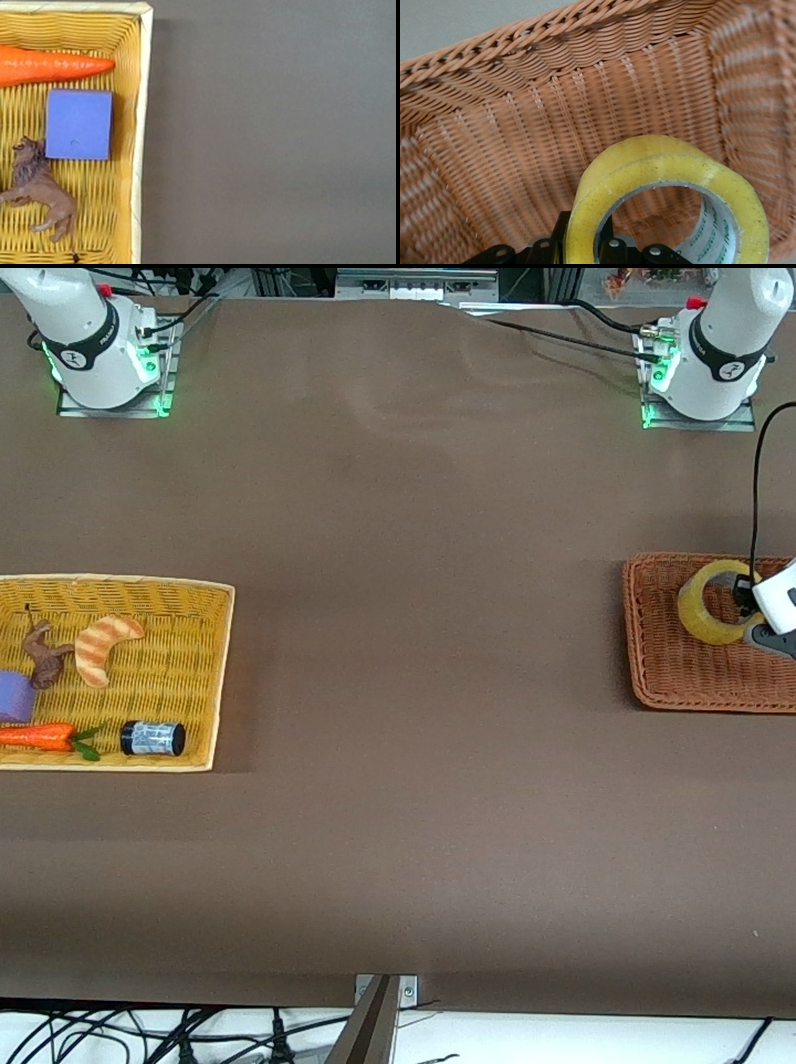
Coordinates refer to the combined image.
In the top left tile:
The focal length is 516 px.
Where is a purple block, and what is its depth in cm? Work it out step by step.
Location: (80, 125)
Endpoints: (78, 90), (78, 158)
Size in the image = 158 - 90 = 68 px
Real size ≈ 6.3 cm
Depth = focal length · real size / size in the image = 516 · 6.3 / 68 = 47.8 cm
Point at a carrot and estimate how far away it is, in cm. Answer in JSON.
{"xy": [37, 66], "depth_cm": 50.2}
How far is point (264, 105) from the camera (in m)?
0.544
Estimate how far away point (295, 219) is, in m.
0.572
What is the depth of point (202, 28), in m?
0.527
